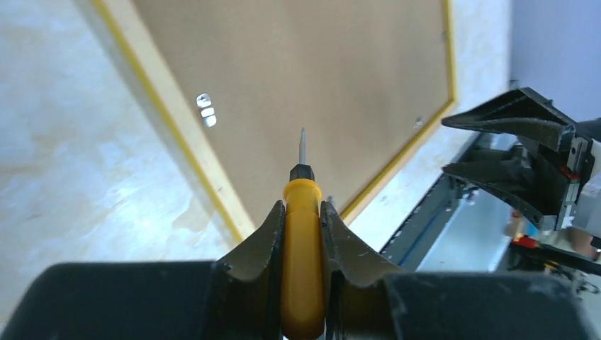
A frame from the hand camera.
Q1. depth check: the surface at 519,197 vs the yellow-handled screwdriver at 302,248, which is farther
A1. surface at 519,197

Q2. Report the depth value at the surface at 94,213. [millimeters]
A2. 200

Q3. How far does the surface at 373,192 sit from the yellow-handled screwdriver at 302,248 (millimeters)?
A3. 301

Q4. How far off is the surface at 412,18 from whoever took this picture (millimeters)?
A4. 404

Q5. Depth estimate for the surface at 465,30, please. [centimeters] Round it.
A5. 53

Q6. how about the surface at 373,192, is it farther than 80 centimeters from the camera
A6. no

